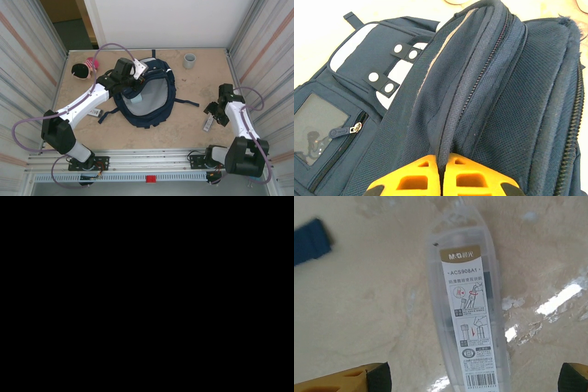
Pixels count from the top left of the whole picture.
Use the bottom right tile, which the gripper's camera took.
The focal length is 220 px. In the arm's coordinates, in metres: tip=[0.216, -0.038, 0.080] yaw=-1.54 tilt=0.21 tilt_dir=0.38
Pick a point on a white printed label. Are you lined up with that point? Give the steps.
White printed label: at (469, 328)
Spot straight below the gripper: (482, 325)
Error right in the image ≈ -0.009 m
Error up in the image ≈ -0.003 m
Image right, in the arm's axes = (cos(yaw), sin(yaw)) = (cos(-1.54), sin(-1.54)) = (0.031, -1.000)
Image up, in the arm's axes = (-sin(yaw), cos(yaw)) = (1.000, 0.031)
Move = error right × image right + error up × image up = -0.009 × (0.031, -1.000) + (-0.003) × (1.000, 0.031) = (-0.003, 0.009) m
New position = tip + move = (0.216, -0.038) + (-0.003, 0.009) = (0.213, -0.029) m
Length of the move = √((-0.003)² + 0.009²) = 0.009 m
Lined up (within 0.02 m)? 0.009 < 0.02, so yes
